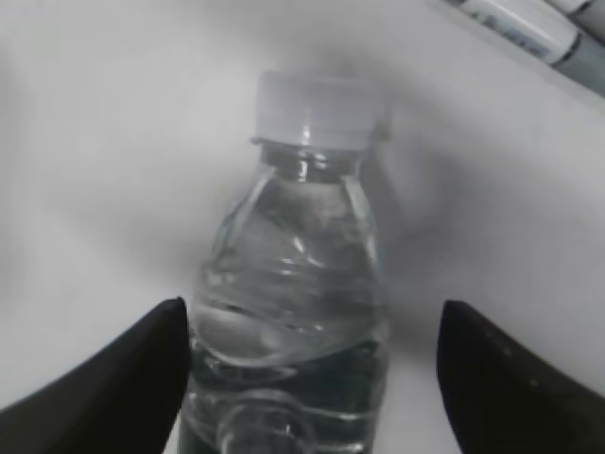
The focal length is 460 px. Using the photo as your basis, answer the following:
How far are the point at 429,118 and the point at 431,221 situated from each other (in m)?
0.034

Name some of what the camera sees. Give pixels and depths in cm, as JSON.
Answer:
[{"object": "bottle", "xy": [294, 285], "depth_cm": 13.9}]

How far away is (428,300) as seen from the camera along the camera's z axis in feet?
0.540

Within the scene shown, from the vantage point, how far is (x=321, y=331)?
0.138 m

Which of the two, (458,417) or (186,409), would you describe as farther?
(186,409)

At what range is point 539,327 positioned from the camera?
0.166 m

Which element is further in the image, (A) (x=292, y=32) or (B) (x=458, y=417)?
(A) (x=292, y=32)

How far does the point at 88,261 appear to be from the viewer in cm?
16.3

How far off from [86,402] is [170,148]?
0.308ft

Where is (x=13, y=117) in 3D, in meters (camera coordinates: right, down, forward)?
(-0.093, -0.029, 0.150)

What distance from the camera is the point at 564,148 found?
150 millimetres

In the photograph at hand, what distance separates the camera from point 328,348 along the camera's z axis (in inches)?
5.45

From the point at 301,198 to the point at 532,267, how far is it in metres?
0.084

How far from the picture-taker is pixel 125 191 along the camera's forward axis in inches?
6.14

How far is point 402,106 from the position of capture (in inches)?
5.81

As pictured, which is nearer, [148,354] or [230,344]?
[148,354]

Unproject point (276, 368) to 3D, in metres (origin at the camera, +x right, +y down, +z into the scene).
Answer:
(-0.008, 0.046, 0.134)

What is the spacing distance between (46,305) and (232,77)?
0.105m
